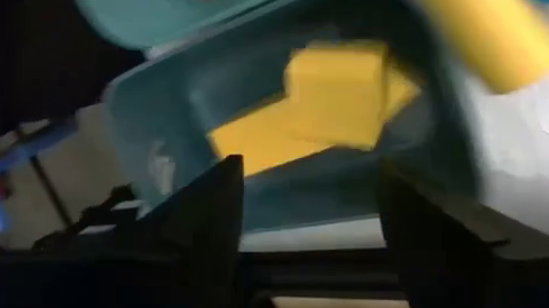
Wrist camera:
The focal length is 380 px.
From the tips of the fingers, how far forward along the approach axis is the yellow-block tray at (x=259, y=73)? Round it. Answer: Around 0.10 m to go.
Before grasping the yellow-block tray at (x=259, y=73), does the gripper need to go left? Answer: Yes.
